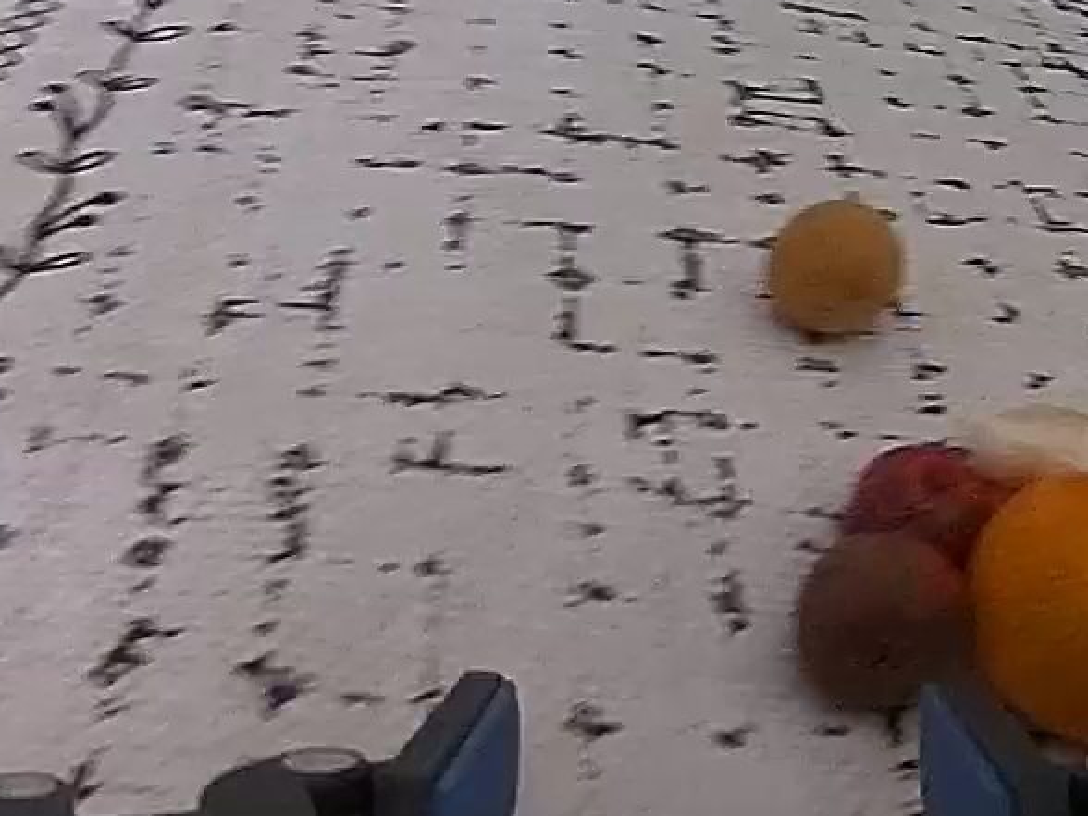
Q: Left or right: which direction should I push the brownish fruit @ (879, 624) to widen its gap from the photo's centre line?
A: right
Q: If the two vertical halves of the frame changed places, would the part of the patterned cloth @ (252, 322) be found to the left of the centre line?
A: no
